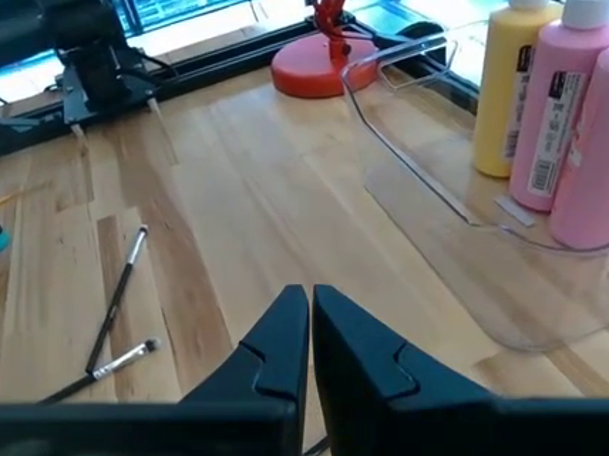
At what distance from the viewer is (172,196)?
0.47m

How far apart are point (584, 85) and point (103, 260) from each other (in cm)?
39.8

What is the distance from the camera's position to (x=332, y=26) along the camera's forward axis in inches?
22.18

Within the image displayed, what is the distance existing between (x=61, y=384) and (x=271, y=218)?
21.6 cm

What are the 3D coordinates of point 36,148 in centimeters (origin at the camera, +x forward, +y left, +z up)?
(59.2, 36.2, 10.8)

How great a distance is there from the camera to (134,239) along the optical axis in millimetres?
428

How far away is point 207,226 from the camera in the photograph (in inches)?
16.87

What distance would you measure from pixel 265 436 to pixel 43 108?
724 mm

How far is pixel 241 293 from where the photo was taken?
364 millimetres

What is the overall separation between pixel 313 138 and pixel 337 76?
0.11m

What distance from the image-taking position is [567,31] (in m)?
0.30

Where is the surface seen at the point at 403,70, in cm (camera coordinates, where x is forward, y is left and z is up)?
(59.1, -12.4, 20.0)

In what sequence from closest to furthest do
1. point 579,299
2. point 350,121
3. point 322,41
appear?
point 579,299, point 350,121, point 322,41

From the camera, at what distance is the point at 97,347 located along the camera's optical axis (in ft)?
1.11

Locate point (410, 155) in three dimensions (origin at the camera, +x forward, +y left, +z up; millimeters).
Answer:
(465, -104, 72)

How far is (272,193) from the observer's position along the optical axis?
451mm

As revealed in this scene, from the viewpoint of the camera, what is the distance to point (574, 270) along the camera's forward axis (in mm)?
341

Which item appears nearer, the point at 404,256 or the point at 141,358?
the point at 141,358

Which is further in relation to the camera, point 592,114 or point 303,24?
point 303,24

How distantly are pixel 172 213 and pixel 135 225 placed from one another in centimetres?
3.8

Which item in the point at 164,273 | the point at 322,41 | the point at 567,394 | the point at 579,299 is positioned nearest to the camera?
the point at 567,394

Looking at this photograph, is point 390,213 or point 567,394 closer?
point 567,394

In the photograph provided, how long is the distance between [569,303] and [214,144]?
0.38m
